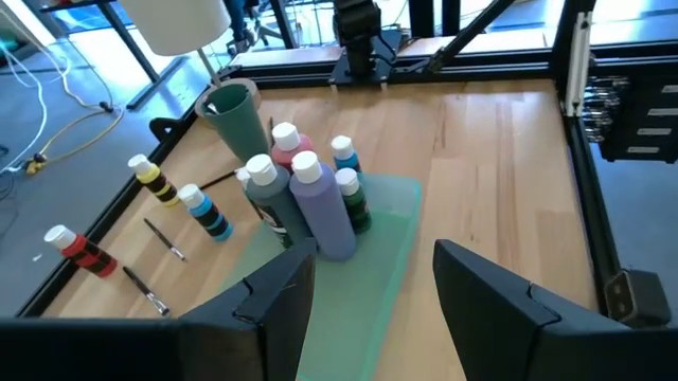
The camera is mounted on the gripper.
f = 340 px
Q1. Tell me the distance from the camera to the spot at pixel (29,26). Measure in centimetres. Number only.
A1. 387.1

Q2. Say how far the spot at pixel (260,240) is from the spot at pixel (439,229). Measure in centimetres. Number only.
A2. 25.4

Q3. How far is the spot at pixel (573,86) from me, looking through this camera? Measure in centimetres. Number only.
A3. 52.4

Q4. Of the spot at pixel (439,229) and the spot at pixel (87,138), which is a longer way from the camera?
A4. spot at pixel (87,138)

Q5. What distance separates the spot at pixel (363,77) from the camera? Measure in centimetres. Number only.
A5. 68.7

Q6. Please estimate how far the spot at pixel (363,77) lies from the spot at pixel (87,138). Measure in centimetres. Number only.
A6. 272.4

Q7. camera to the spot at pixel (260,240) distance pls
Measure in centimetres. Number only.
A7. 50.3

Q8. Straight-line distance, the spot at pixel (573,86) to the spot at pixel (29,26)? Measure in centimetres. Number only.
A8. 543.8

